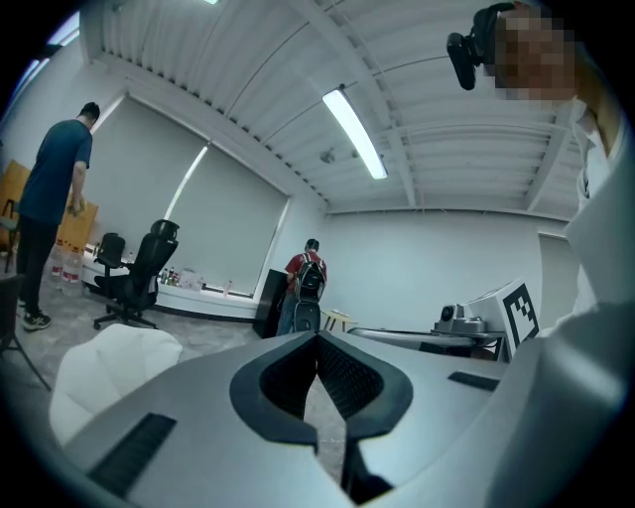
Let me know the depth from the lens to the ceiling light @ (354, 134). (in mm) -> 1228 millimeters
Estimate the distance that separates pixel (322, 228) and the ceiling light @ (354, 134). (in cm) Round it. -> 240 centimeters
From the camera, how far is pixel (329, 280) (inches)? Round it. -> 117 inches
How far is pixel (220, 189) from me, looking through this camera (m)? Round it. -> 2.04 meters
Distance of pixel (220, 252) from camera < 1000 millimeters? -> No
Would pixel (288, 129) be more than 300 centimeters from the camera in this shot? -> No
